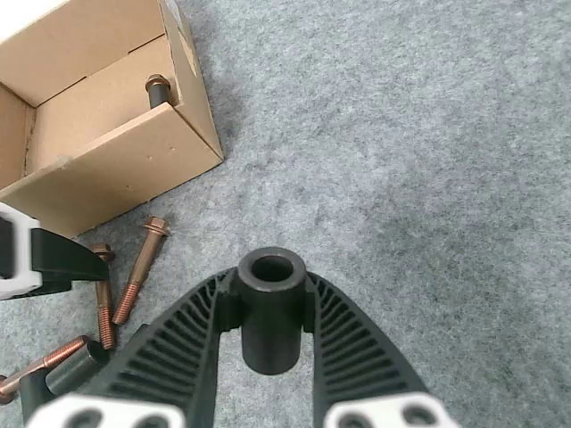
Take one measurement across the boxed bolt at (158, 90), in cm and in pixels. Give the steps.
Real span ≈ 1.8 cm
Edges: (148, 92), (170, 89)
Apparent span = √((170 − 148)² + (92 − 89)²) = 22 px
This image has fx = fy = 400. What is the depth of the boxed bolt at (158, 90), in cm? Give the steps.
Depth = focal length × real span / apparent span = 400 × 1.8 / 22 = 32.7 cm
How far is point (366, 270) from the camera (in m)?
0.232
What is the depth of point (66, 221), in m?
0.299
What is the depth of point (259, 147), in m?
0.297
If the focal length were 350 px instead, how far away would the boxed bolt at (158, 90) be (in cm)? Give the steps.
Depth = focal length × real span / apparent span = 350 × 1.8 / 22 = 28.6 cm
